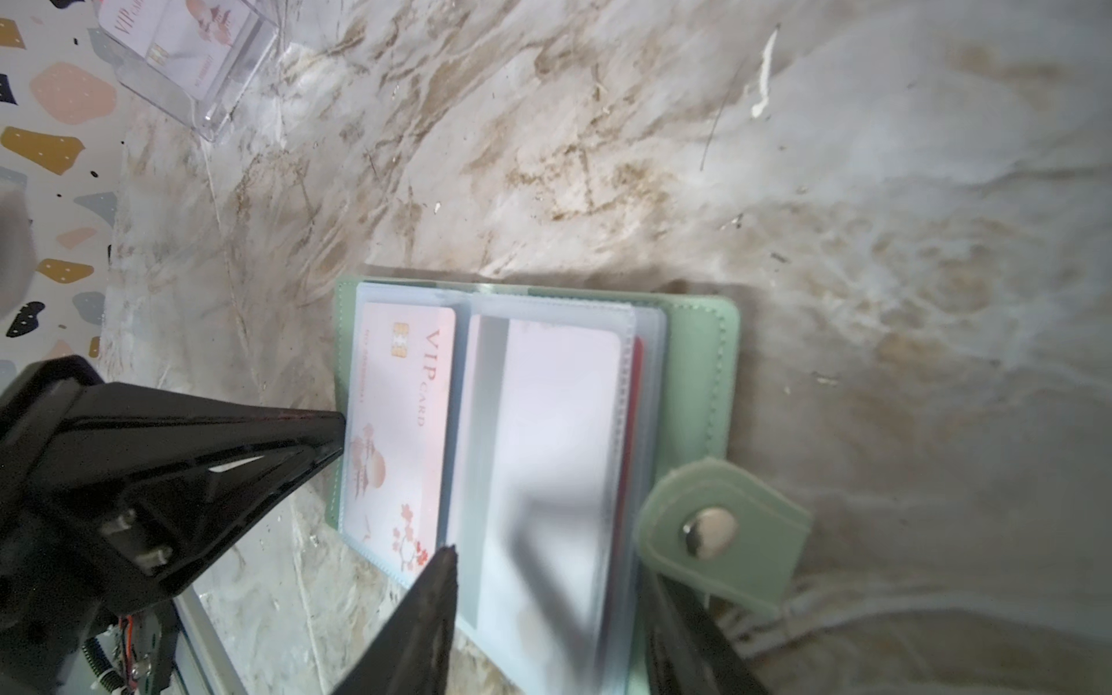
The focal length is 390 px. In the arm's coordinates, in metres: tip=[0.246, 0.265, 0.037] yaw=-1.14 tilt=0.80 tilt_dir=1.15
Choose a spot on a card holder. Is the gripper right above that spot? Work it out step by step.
Card holder: pixel (691, 372)
Spot straight below the gripper: (551, 560)
Error right in the picture ≈ 0.033 m
Error up in the picture ≈ 0.043 m
Picture right, in the arm's axes = (cos(yaw), sin(yaw)) = (cos(-1.14), sin(-1.14)) = (0.418, -0.909)
Picture up, in the arm's axes = (-sin(yaw), cos(yaw)) = (0.909, 0.418)
Move = error right × picture right + error up × picture up = 0.033 × (0.418, -0.909) + 0.043 × (0.909, 0.418) = (0.053, -0.012) m
New position = tip + move = (0.246, 0.265) + (0.053, -0.012) = (0.299, 0.253) m
Length of the move = √(0.053² + (-0.012)²) = 0.054 m
Lined up (within 0.02 m)? 0.054 ≥ 0.02, so no
